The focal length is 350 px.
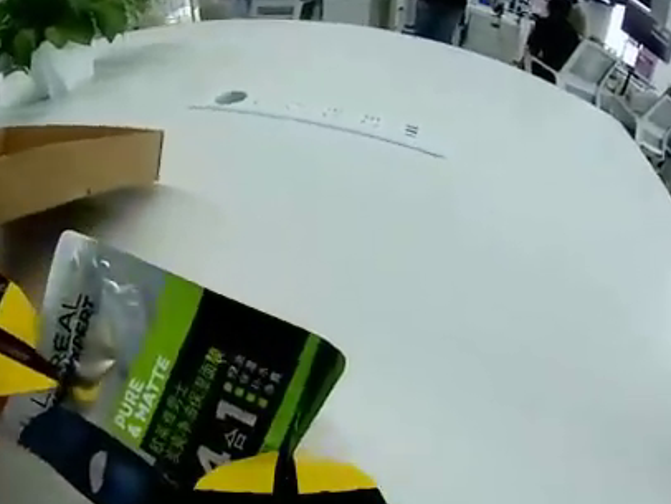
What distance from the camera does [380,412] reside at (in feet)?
0.499

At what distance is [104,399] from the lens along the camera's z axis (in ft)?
0.402

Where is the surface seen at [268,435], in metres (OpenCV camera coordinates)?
(-0.024, 0.069, 0.117)

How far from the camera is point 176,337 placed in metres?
0.132

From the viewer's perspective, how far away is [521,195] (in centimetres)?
28.7

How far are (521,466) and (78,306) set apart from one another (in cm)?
23.4

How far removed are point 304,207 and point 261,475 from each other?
7.54 inches

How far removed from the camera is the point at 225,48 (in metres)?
0.566

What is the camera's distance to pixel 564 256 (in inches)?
9.42

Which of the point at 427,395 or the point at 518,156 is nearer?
the point at 427,395

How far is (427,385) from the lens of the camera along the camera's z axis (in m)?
0.163

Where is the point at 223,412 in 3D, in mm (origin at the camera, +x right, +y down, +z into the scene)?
(-43, 62, 120)

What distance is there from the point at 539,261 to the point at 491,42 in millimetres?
2802

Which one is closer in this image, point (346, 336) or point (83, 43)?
point (346, 336)

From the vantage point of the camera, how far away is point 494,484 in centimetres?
12.8

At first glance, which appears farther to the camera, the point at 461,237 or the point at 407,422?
the point at 461,237

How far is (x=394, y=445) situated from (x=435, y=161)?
0.247m
